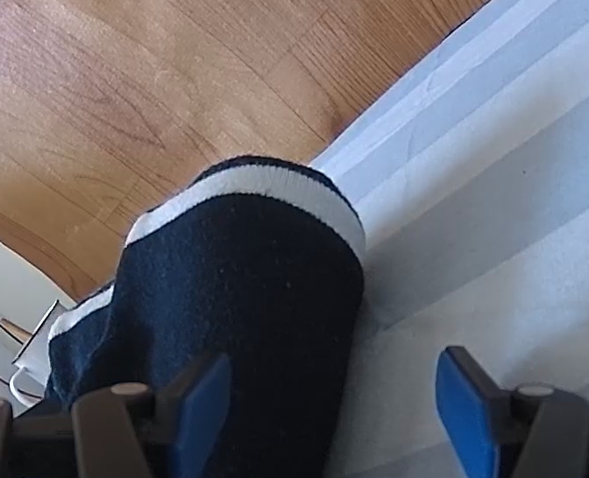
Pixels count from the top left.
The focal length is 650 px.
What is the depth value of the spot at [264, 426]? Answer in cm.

15.7 cm.

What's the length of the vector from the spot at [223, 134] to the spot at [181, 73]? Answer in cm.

6.3 cm.

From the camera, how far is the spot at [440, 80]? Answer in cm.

36.2 cm.

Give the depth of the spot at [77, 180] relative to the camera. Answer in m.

0.619 m.

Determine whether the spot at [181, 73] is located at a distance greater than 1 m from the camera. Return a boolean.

False

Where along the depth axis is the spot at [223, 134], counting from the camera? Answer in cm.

54.5 cm.

